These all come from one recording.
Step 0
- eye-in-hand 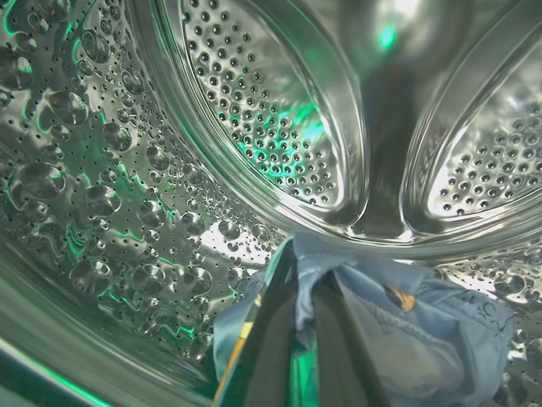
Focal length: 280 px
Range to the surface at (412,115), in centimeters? 23.8 centimeters.
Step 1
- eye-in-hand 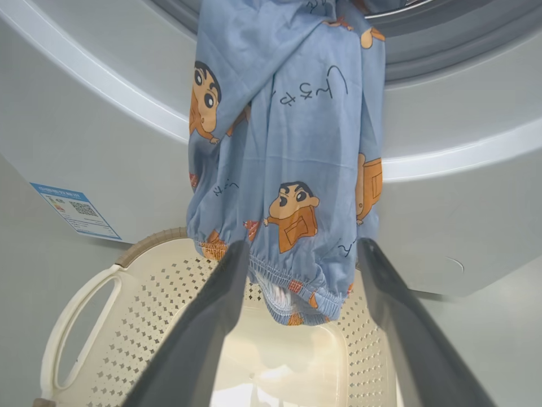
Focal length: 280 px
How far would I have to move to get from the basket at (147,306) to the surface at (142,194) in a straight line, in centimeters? 12.4 centimeters.
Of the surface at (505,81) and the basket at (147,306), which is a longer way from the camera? The basket at (147,306).
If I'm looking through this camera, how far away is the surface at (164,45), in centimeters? 18.3 centimeters.
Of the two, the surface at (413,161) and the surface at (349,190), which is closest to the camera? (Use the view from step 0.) The surface at (413,161).
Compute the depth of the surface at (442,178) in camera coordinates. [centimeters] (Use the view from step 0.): 26.6 centimeters.
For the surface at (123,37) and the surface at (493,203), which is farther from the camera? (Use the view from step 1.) The surface at (493,203).
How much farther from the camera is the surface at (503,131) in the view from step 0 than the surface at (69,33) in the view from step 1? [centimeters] 5.0 centimeters.
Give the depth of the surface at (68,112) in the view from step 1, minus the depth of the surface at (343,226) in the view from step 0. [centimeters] -11.9 centimeters.
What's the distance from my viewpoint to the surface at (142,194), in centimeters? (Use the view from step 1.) 29.5 centimeters.
